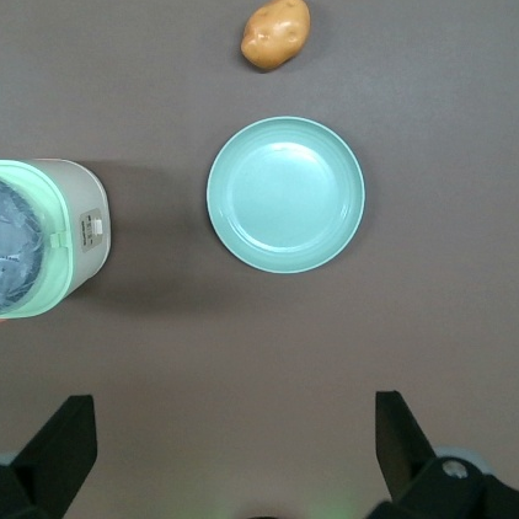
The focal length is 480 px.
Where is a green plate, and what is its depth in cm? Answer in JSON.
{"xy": [284, 186], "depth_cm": 61.0}
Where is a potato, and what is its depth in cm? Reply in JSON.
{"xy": [279, 26], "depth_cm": 53.4}
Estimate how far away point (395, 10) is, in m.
0.581
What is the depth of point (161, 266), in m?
0.636
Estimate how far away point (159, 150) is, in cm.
61.2
